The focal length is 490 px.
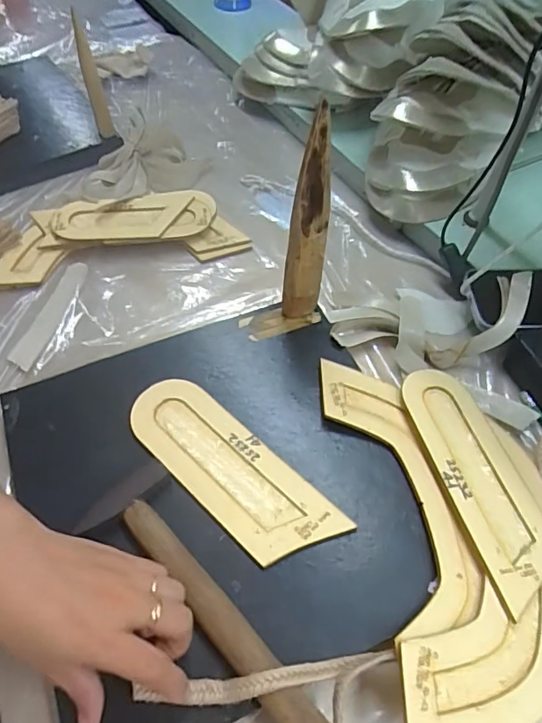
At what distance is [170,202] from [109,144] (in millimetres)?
158

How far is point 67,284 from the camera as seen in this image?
1.780ft

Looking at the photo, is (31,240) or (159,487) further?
(31,240)

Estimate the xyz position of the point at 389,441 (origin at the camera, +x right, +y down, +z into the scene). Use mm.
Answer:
(99, 67, 411)

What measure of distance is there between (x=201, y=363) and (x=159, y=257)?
17.6cm

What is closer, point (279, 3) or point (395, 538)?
point (395, 538)

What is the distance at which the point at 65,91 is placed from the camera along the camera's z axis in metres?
0.762

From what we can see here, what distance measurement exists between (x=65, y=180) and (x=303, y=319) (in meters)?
0.382

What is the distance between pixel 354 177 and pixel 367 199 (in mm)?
41

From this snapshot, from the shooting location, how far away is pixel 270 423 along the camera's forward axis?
0.424 metres

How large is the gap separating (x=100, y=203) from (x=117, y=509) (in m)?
0.372

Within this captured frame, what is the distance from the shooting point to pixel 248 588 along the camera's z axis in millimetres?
349

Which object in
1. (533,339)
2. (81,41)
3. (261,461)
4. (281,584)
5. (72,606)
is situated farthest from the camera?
(81,41)

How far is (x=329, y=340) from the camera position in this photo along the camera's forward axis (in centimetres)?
47.4

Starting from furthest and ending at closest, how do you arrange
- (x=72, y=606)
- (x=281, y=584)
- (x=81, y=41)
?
(x=81, y=41) > (x=281, y=584) > (x=72, y=606)

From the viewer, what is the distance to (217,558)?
1.179ft

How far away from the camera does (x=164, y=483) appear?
1.257 feet

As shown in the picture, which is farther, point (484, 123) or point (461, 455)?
point (484, 123)

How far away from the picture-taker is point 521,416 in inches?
17.63

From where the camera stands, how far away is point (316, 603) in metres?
0.343

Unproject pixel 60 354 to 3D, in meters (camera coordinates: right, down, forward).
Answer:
(-0.209, -0.007, 0.491)

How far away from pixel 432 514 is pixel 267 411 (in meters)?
0.155

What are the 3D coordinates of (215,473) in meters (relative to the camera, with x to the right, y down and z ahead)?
(-0.045, 0.090, 0.397)
